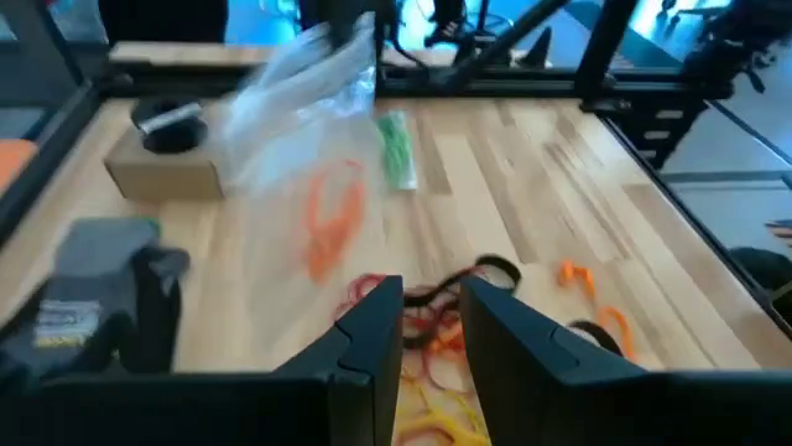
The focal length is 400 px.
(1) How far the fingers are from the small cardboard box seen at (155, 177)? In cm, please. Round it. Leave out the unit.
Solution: 40
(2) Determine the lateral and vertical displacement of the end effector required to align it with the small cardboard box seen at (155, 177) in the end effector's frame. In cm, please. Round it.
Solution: left 26; down 4
